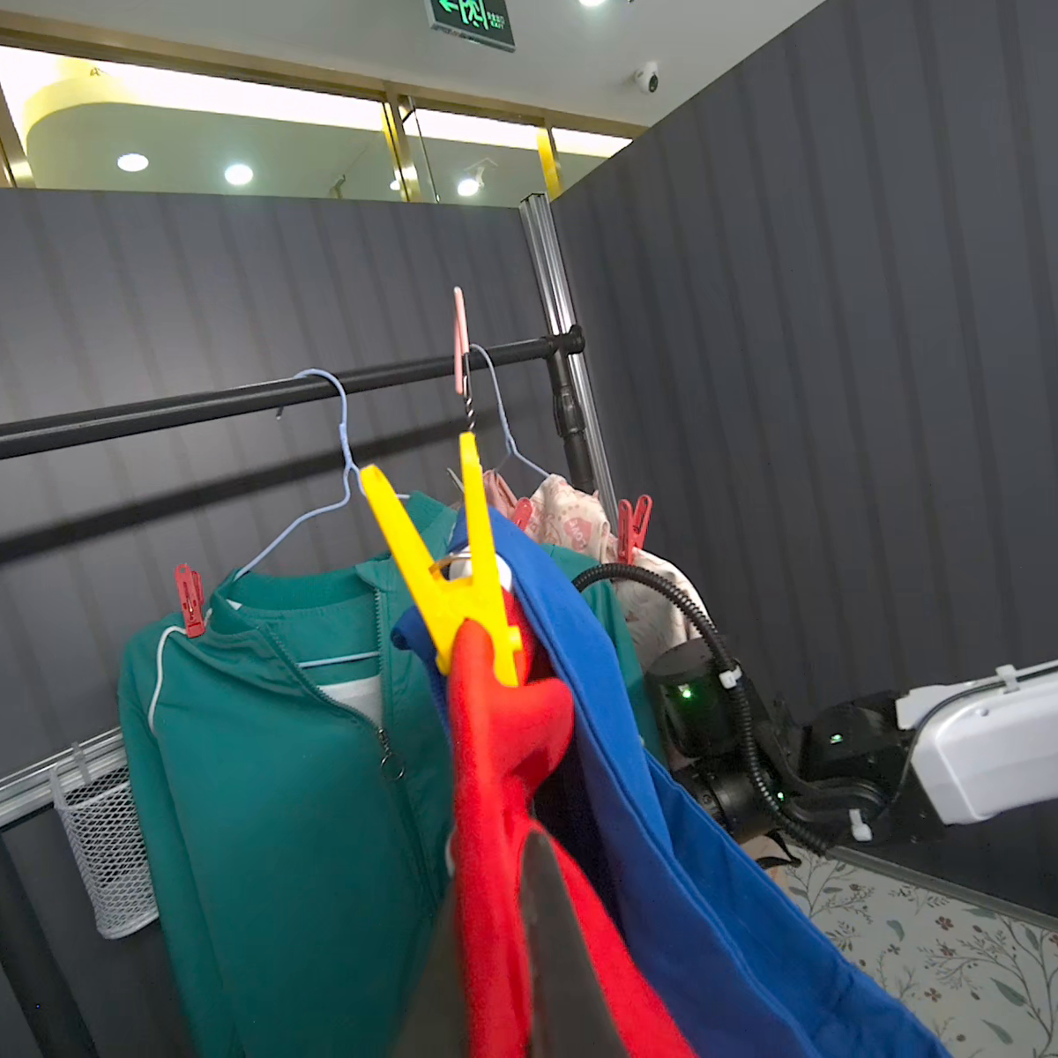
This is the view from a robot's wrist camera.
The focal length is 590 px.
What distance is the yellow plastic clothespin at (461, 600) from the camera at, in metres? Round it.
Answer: 0.12 metres
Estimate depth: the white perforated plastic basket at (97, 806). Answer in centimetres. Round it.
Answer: 45 centimetres
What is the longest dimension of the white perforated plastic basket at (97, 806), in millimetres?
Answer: 132 millimetres
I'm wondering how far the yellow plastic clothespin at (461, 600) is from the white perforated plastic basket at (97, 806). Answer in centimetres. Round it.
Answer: 48 centimetres
